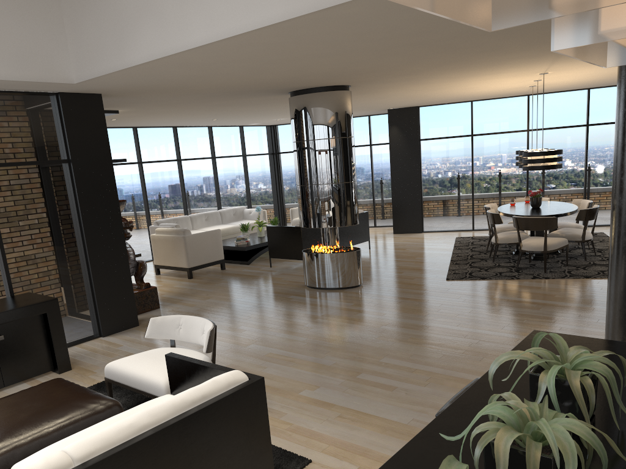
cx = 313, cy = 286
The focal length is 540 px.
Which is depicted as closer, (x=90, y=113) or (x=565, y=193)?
(x=90, y=113)

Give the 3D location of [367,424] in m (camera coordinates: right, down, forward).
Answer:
(0.38, 0.97, 3.79)

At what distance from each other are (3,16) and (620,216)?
5129 millimetres

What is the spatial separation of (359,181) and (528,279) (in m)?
6.97

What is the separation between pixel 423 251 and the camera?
9.94 metres

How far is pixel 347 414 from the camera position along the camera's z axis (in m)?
3.95

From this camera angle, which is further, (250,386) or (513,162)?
(513,162)

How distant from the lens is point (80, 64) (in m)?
5.12

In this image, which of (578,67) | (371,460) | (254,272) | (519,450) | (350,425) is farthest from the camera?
(254,272)

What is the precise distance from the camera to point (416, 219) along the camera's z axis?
39.7 ft

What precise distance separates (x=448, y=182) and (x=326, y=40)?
26.6 feet

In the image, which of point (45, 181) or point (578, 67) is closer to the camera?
point (45, 181)

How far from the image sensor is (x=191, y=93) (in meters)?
6.67

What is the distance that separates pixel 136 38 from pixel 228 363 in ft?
9.75

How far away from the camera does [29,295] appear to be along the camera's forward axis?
17.7ft

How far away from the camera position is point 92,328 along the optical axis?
6.32 metres

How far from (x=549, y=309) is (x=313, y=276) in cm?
318

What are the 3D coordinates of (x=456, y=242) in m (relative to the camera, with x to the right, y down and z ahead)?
(2.81, -0.86, 10.58)

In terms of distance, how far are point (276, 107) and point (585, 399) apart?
8700mm

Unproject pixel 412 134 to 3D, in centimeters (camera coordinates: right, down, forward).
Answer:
(215, -328, 1169)

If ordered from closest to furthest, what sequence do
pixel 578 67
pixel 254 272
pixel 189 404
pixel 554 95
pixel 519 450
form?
pixel 519 450, pixel 189 404, pixel 578 67, pixel 254 272, pixel 554 95

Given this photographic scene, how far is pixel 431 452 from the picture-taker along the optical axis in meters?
1.43

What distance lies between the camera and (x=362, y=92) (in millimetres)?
8080
